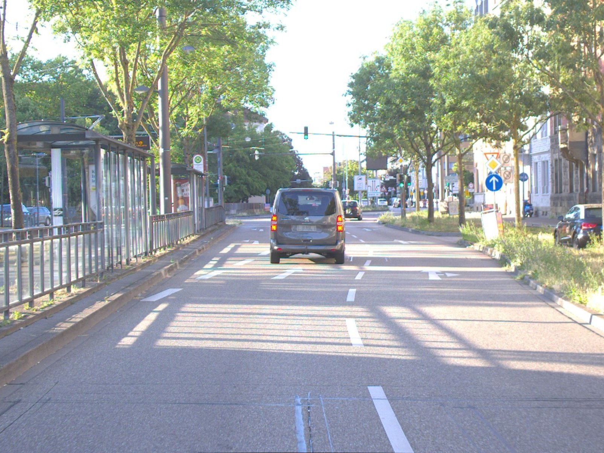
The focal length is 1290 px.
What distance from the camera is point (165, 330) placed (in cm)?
1497

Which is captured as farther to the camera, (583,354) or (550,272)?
(550,272)

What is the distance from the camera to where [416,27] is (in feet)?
186

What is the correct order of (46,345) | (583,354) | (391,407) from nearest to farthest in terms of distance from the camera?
1. (391,407)
2. (46,345)
3. (583,354)

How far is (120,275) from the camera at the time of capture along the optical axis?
71.4ft

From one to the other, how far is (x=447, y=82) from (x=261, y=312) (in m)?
28.3

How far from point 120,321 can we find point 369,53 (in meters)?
55.2

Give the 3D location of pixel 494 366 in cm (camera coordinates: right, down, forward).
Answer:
(181, 131, 1216)

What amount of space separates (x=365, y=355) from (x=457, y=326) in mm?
3241

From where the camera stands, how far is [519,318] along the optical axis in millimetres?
16744

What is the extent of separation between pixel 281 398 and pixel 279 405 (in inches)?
9.7

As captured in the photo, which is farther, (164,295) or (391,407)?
(164,295)

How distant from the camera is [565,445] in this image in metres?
8.27

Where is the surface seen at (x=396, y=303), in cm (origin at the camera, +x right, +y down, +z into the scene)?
(140, 113, 1911)

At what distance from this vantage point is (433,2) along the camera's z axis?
5761 centimetres

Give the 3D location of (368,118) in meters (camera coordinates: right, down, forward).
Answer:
(3.47, -5.60, 67.56)

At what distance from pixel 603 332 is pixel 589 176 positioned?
5863cm

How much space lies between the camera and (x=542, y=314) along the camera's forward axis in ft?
57.4

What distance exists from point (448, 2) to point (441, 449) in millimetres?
51028

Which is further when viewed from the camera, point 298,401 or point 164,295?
point 164,295

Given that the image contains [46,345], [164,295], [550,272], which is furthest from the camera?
[550,272]

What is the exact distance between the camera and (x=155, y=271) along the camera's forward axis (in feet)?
80.0

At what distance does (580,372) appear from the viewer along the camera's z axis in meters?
11.8
